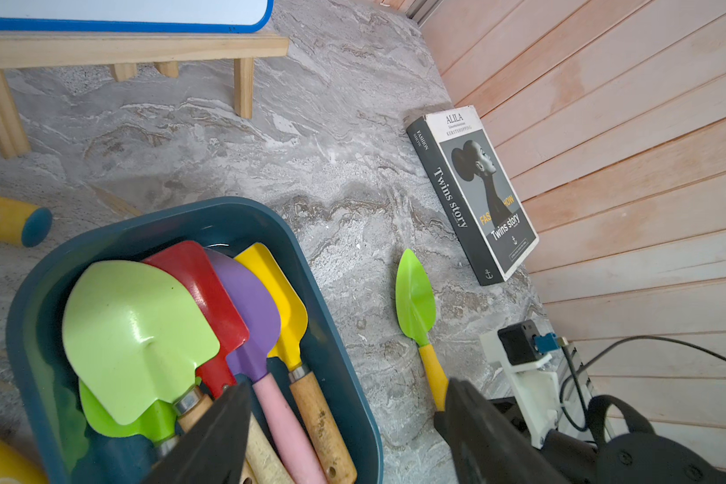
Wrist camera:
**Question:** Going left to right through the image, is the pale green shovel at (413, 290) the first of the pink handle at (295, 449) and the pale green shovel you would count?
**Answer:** no

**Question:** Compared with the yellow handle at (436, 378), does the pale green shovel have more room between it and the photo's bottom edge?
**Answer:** yes

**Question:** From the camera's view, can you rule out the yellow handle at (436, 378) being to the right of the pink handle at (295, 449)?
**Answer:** no

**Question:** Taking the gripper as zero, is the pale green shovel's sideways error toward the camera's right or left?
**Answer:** right

